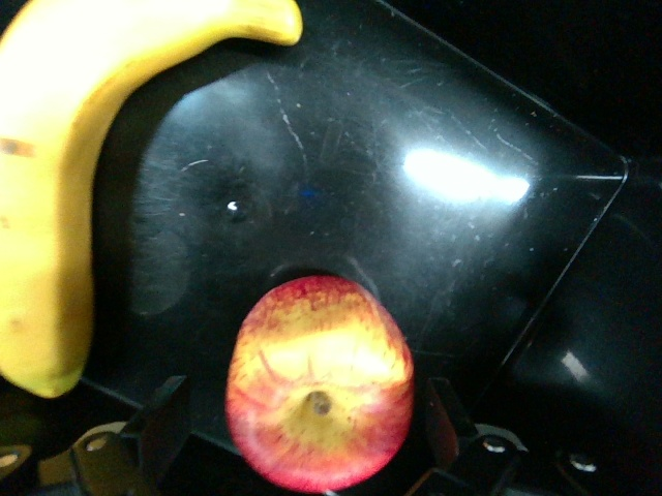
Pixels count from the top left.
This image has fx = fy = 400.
[request] depth from camera for the glossy box floor located at (414, 258)
[cm] Round it. Spell it out.
[reply] Eighteen centimetres.
[request] What's the distance to the spot at pixel (28, 150) from the camera position? [cm] Round it. Spell it out.
[reply] Thirteen centimetres.
[request] What's the camera depth reading for the red-and-yellow apple located at (318, 389)? [cm] Round it. Spell it out.
[reply] Twelve centimetres.
[request] How far back from the lens is the banana located at (52, 207)? [cm] Round it. Spell it out.
[reply] Fourteen centimetres.
